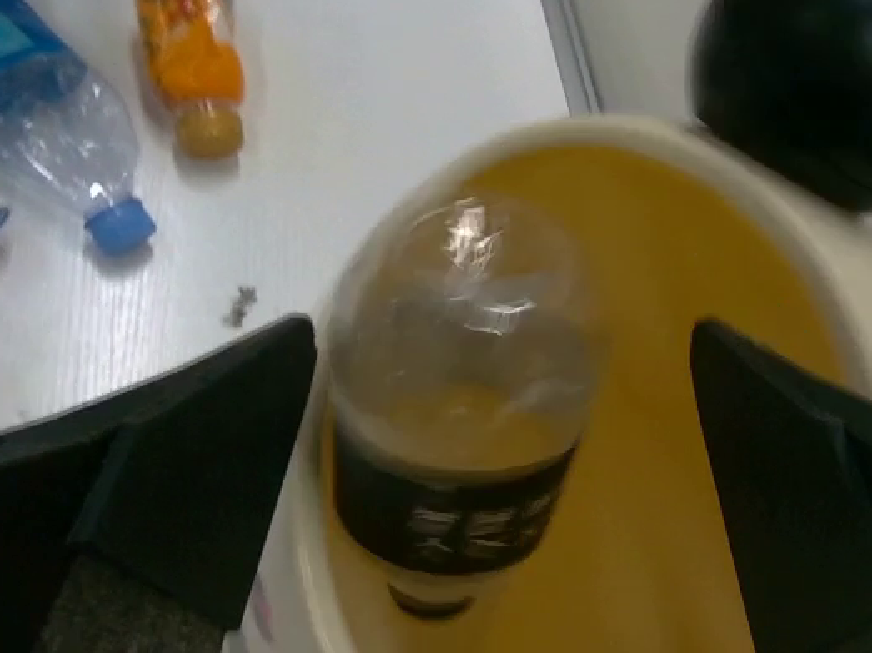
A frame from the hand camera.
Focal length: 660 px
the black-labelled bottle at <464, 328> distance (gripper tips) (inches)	1.1
